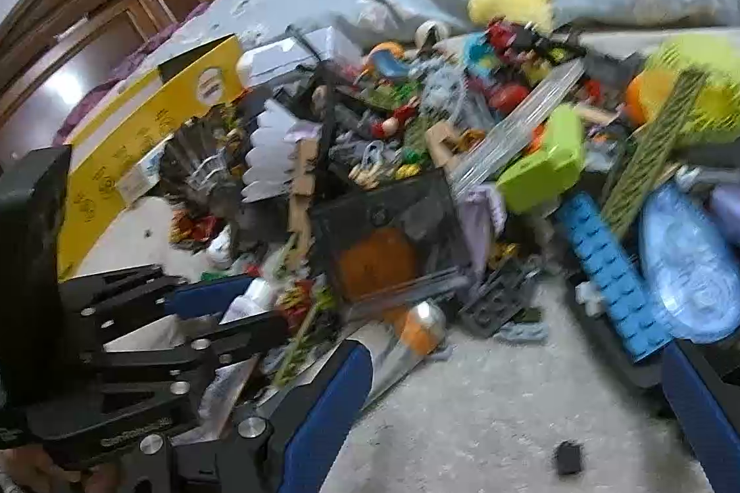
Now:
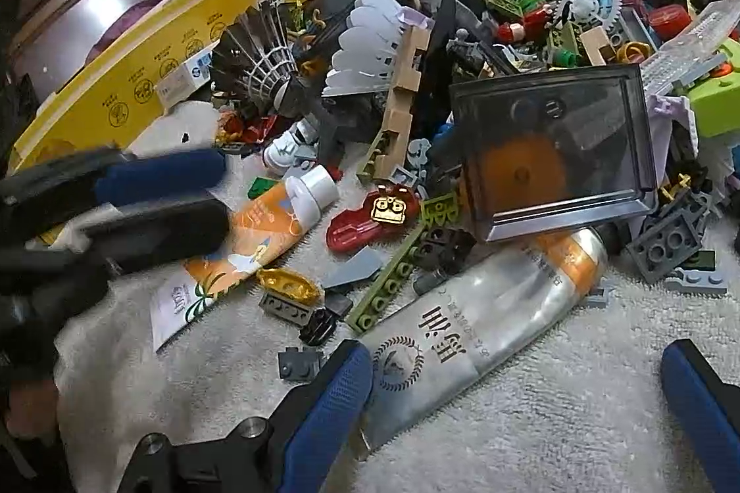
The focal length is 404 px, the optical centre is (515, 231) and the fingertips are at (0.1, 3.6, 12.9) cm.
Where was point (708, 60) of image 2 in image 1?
[525, 138]
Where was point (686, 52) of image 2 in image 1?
[506, 134]
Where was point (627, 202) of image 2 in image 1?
[452, 277]
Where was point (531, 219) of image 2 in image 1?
[380, 299]
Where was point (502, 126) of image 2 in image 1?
[354, 229]
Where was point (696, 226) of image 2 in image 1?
[519, 288]
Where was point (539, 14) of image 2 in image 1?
[407, 108]
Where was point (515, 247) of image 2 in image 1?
[375, 320]
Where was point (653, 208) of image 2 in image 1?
[475, 279]
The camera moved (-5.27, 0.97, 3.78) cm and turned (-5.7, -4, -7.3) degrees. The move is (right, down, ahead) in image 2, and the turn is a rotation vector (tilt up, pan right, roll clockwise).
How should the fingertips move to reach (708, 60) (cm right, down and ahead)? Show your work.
Same point in image 1: (525, 138)
Lens distortion: too large to triangulate
Depth by eye ≈ 12.7 cm
Right of the camera ≈ 7.1 cm
Down from the camera ≈ -6.3 cm
Offset = (right, down, depth) − fingertips = (7.1, -6.3, 12.7) − (0.1, 3.6, 12.9) = (7.0, -9.9, -0.2) cm
Between the fingers? no
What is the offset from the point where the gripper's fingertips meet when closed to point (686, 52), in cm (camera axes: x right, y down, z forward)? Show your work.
Same point in image 1: (506, 134)
Lens distortion: too large to triangulate
Depth by eye ≈ 14.0 cm
Right of the camera ≈ 6.9 cm
Down from the camera ≈ -7.2 cm
Offset = (right, down, depth) − fingertips = (6.9, -7.2, 14.0) − (0.1, 3.6, 12.9) = (6.8, -10.8, 1.1) cm
Between the fingers? no
